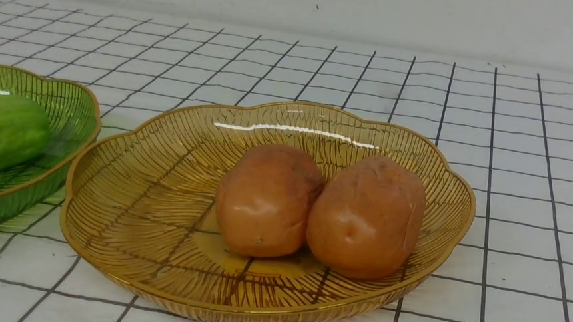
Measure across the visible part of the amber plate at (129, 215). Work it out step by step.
Physical size ≈ 24.4 cm
Opposite edges: (61, 224), (476, 206)
Size in pixels = √((476 - 61)² + (224 - 206)²) = 415 px
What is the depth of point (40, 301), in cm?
33.9
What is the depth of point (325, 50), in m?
0.753
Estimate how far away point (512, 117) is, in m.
0.617
